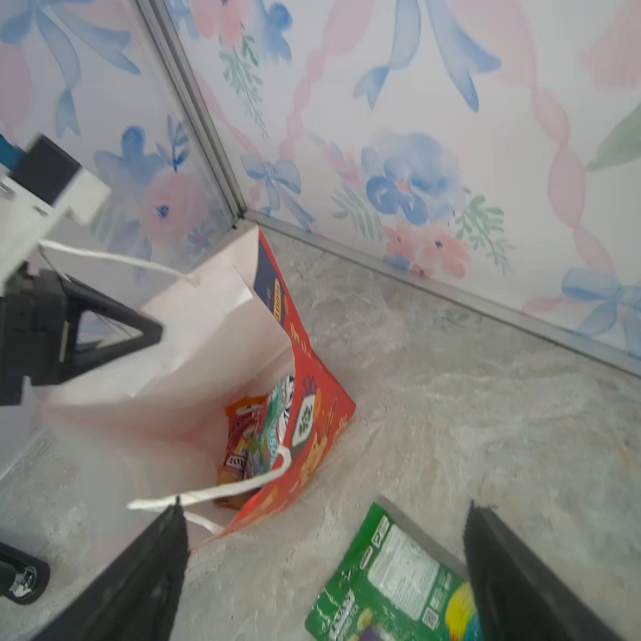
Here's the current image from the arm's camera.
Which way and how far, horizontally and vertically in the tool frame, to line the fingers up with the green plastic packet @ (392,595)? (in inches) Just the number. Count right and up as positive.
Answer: +2.7, -11.8
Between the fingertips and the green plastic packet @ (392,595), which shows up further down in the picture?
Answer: the green plastic packet @ (392,595)
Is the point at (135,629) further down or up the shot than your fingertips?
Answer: down
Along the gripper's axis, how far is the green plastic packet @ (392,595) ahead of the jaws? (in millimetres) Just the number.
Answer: 141
